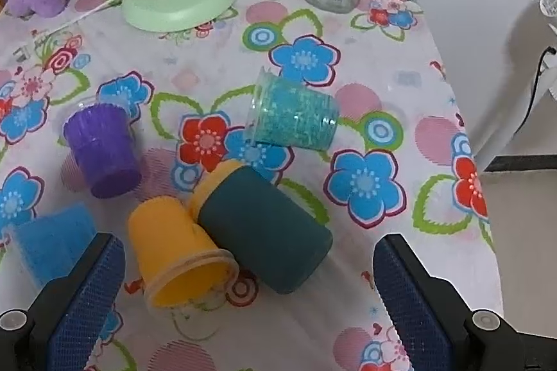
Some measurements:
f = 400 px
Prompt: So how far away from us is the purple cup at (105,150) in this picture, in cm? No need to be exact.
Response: About 35 centimetres.

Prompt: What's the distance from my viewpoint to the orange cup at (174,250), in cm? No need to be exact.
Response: About 28 centimetres.

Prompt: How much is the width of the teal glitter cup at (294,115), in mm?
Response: About 80 millimetres.

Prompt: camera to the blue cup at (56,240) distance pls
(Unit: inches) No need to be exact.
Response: About 11 inches.

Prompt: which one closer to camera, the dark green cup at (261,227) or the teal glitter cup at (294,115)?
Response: The dark green cup.

